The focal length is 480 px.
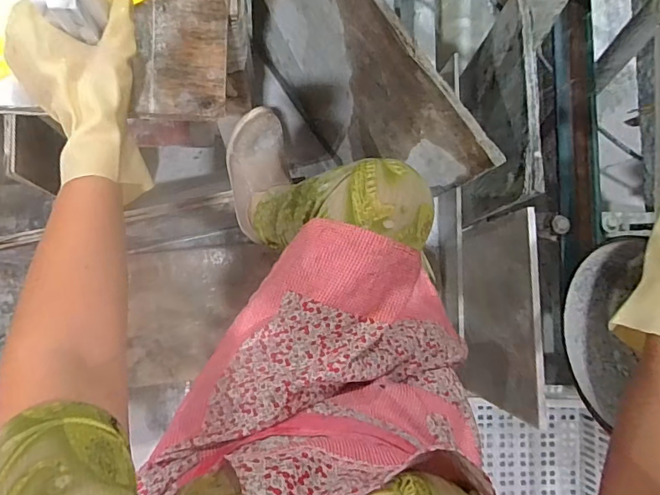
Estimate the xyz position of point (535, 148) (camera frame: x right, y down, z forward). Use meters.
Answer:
(0.277, -0.134, 0.662)

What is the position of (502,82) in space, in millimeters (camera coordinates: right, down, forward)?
(269, -259, 760)

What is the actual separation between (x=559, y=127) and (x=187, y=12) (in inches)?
25.32

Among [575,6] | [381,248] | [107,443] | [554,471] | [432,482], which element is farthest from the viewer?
[554,471]

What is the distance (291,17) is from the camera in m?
0.900

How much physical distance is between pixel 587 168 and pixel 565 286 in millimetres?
196

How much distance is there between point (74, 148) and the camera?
366 mm

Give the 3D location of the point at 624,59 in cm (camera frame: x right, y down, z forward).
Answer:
(53.8, -34.6, 90.0)

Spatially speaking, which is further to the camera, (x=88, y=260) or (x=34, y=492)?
(x=88, y=260)

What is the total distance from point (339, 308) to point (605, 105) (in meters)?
1.323

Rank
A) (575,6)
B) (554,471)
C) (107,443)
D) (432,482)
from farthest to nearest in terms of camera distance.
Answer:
1. (554,471)
2. (575,6)
3. (432,482)
4. (107,443)

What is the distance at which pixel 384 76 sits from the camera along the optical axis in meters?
0.744

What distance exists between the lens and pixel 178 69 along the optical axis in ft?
1.407

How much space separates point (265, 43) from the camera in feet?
3.686

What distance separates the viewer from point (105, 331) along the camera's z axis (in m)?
0.315

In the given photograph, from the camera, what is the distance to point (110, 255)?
34.6cm

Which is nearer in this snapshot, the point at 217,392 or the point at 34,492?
the point at 34,492

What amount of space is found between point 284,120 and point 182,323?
1.905 ft

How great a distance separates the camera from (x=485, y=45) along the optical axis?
817 millimetres

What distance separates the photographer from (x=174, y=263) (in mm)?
1144

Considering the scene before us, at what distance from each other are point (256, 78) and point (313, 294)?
97.5 cm

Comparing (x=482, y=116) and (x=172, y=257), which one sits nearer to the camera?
(x=482, y=116)

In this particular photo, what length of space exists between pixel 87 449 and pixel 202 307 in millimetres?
924
